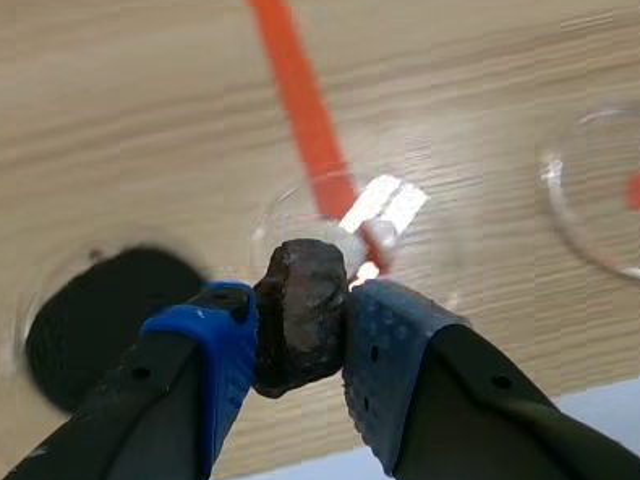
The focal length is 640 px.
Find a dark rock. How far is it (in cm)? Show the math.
Pixel: (305, 287)
Opposite edges: (301, 239), (301, 385)
Size in pixels = 385 − 239 = 146 px
Physical size ≈ 3.6 cm
Distance from the camera = focal length × physical size ÷ size in pixels = 640 × 3.6 ÷ 146 = 15.8 cm
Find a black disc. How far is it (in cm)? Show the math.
Pixel: (85, 328)
Opposite edges: (35, 380), (168, 252)
Size in pixels = √((168 − 35)² + (380 − 252)²) = 185 px
Physical size ≈ 7.9 cm
Distance from the camera = focal length × physical size ÷ size in pixels = 640 × 7.9 ÷ 185 = 27.3 cm
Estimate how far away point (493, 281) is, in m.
0.28
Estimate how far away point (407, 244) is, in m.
0.29
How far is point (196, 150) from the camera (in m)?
0.31
